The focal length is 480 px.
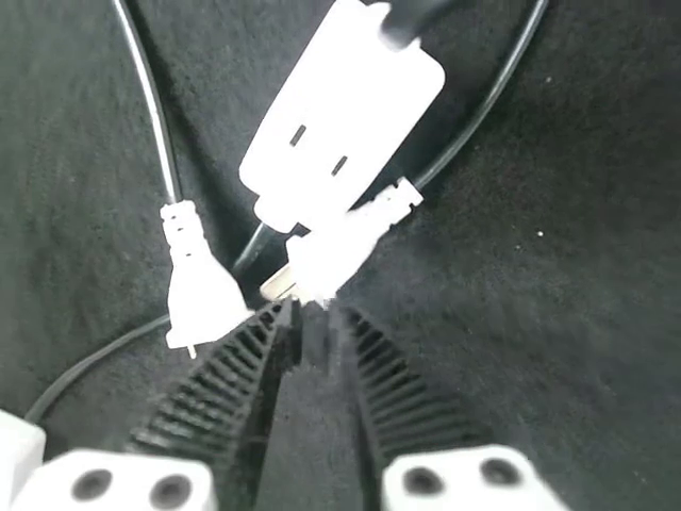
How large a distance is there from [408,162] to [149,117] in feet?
0.242

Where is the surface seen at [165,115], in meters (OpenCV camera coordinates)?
(-0.048, -0.037, 0.136)

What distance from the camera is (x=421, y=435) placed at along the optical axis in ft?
0.284

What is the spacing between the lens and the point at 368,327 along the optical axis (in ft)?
0.384

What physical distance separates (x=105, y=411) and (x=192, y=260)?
8.6 cm

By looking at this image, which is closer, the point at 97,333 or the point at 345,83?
the point at 345,83

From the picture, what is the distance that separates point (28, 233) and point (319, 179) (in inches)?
4.21

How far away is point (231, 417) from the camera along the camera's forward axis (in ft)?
0.295

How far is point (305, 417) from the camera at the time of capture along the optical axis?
16.4 centimetres

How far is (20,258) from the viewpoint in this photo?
16.4 centimetres

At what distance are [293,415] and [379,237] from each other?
0.240ft

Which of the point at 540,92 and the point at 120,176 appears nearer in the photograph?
the point at 540,92

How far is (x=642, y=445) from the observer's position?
14.3cm

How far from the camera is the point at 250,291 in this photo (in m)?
0.151

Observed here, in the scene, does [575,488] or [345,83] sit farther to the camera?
[575,488]

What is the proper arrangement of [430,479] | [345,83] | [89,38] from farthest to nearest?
[89,38] → [345,83] → [430,479]

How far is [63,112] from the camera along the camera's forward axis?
142 mm

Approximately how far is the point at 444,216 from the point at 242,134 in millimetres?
60

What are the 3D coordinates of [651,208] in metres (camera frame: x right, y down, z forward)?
(0.078, -0.010, 0.120)

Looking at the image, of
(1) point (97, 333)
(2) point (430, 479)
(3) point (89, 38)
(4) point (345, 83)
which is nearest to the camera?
(2) point (430, 479)

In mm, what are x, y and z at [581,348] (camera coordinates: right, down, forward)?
(69, 28, 136)

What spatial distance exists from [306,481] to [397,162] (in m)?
0.119

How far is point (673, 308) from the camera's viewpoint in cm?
12.7
